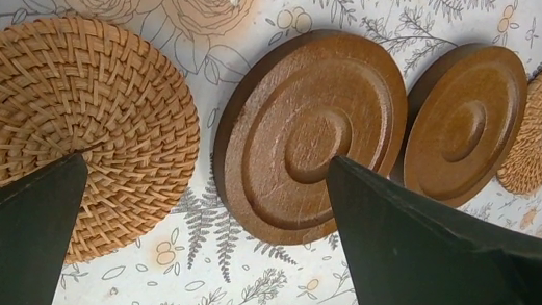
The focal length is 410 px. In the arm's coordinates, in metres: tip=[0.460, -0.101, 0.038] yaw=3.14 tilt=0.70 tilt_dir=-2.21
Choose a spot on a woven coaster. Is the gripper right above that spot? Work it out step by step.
Woven coaster: at (49, 90)
Spot straight below the gripper: (184, 143)
Gap right in the image: about -0.048 m
Gap up in the image: about 0.028 m
Image right, in the arm's axes = (cos(yaw), sin(yaw)) = (cos(3.14), sin(3.14)) = (-1.000, 0.002)
Image up, in the arm's axes = (-sin(yaw), cos(yaw)) = (-0.002, -1.000)
Move = gap right * image right + gap up * image up = -0.048 * (-1.000, 0.002) + 0.028 * (-0.002, -1.000) = (0.048, -0.028) m
Goal = tip + move = (0.460, -0.101) + (0.048, -0.028) = (0.508, -0.129) m
Length of the move = sqrt(0.048^2 + (-0.028)^2) = 0.056 m
Lined up (within 0.02 m)? 0.056 >= 0.02, so no
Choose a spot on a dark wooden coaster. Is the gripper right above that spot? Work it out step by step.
Dark wooden coaster: at (324, 96)
Spot straight below the gripper: (184, 143)
Gap right in the image: about 0.068 m
Gap up in the image: about 0.012 m
Image right, in the arm's axes = (cos(yaw), sin(yaw)) = (cos(3.14), sin(3.14)) = (-1.000, 0.002)
Image up, in the arm's axes = (-sin(yaw), cos(yaw)) = (-0.002, -1.000)
Move = gap right * image right + gap up * image up = 0.068 * (-1.000, 0.002) + 0.012 * (-0.002, -1.000) = (-0.068, -0.012) m
Goal = tip + move = (0.460, -0.101) + (-0.068, -0.012) = (0.392, -0.113) m
Length of the move = sqrt((-0.068)^2 + (-0.012)^2) = 0.069 m
Lined up (within 0.02 m)? 0.069 >= 0.02, so no
